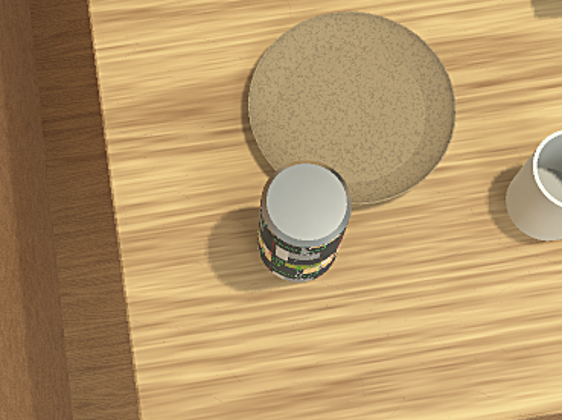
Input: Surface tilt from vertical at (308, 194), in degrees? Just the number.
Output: 90
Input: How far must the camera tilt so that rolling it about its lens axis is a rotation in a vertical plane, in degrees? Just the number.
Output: 74
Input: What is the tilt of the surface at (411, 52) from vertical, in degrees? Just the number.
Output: 59
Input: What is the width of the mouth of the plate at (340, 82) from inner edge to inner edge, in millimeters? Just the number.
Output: 173
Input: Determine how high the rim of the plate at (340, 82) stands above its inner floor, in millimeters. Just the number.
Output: 16
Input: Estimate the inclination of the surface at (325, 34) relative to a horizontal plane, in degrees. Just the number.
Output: 29
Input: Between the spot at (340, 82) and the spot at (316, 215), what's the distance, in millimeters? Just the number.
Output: 196
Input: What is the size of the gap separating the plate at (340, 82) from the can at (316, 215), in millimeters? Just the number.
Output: 5
